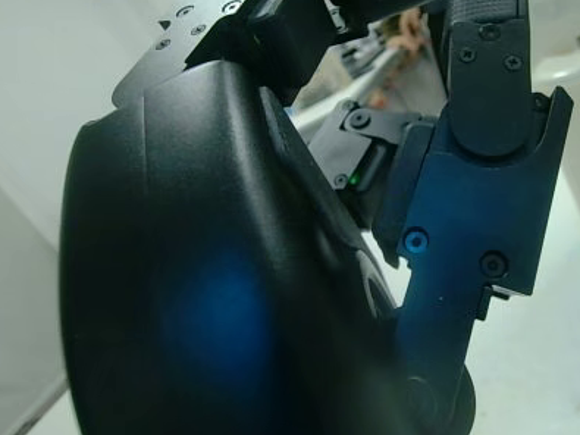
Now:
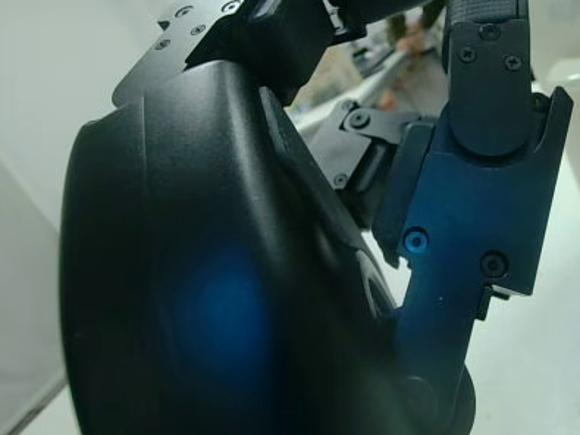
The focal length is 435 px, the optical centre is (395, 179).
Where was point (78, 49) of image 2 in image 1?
[64, 56]
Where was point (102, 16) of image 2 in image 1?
[87, 23]
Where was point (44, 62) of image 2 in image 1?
[30, 70]
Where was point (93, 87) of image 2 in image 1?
[80, 94]
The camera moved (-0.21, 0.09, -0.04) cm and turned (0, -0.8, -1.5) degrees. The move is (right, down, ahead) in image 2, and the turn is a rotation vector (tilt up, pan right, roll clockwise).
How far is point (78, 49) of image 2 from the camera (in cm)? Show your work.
Same point in image 1: (64, 56)
Lens distortion: small
Without the rotation = (64, 56) rotated by (0, 0.8, 1.5) degrees = (77, 49)
Parallax in x = 77 - 78 = -1 px, too small to triangulate
Estimated depth ≈ 179.0 cm
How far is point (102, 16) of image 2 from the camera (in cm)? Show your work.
Same point in image 1: (87, 23)
Lens distortion: small
Without the rotation = (87, 23) rotated by (0, 0.8, 1.5) degrees = (100, 17)
Parallax in x = 100 - 102 = -2 px, too small to triangulate
Estimated depth ≈ 192.9 cm
